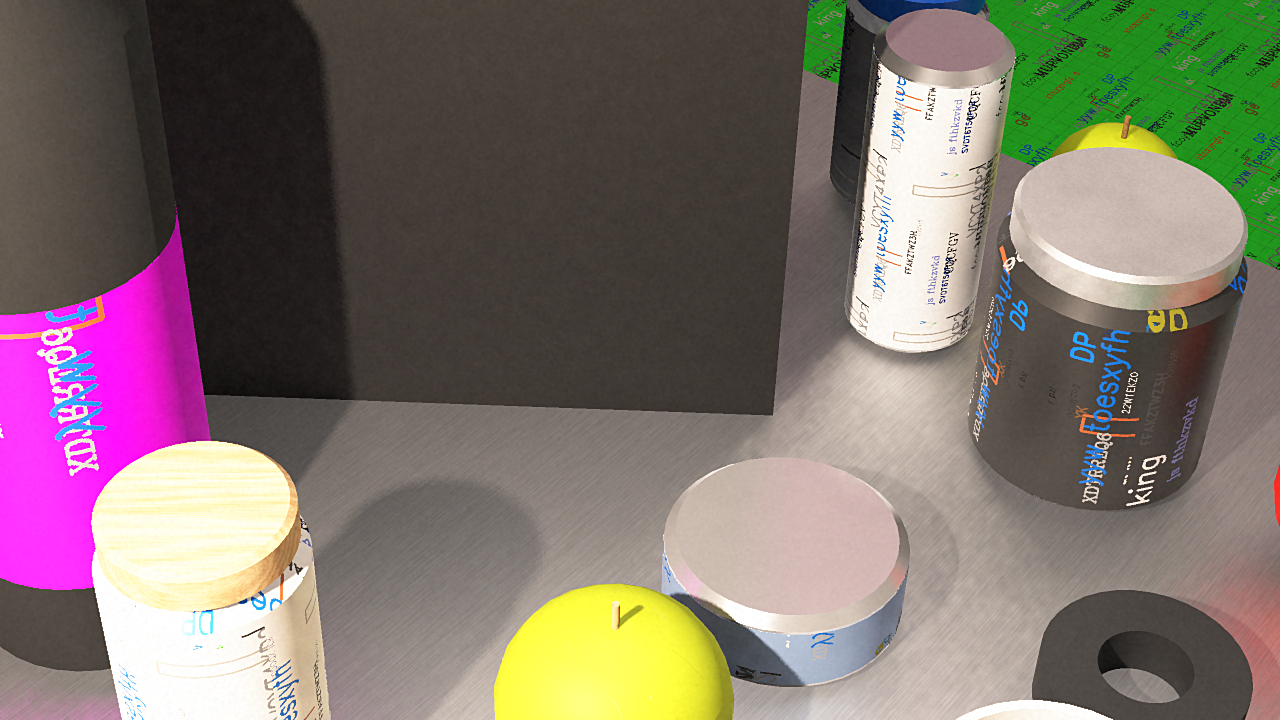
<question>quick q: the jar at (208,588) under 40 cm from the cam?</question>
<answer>No</answer>
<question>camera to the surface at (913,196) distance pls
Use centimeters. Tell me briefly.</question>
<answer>Roughly 79 cm from the viewpoint.</answer>
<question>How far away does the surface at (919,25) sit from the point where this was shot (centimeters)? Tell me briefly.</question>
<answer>That's 78 cm.</answer>
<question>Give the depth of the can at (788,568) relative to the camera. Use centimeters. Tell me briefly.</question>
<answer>Around 70 cm.</answer>
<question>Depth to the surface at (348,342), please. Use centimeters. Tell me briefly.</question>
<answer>Looks like 79 cm.</answer>
